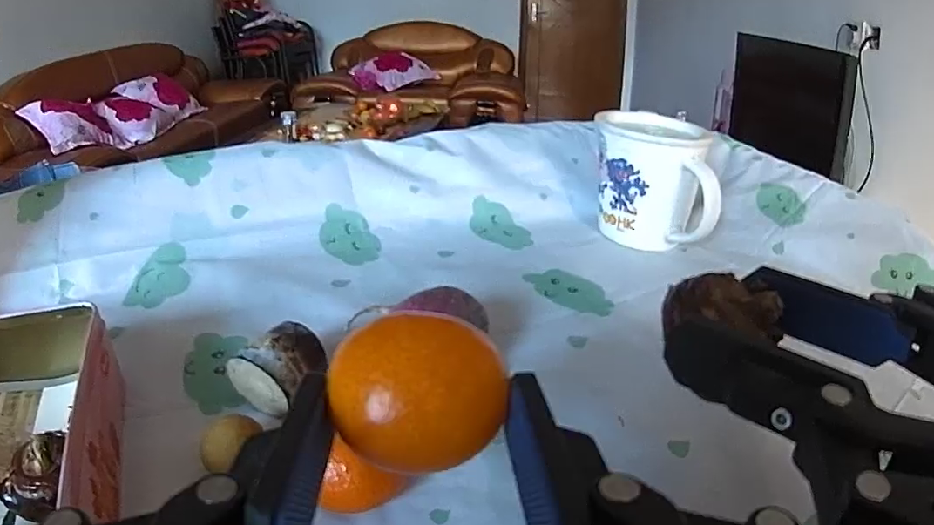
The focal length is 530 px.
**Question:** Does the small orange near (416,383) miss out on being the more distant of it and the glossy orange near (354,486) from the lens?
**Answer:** yes

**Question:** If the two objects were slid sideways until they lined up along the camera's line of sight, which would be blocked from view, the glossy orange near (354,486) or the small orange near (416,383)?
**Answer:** the glossy orange

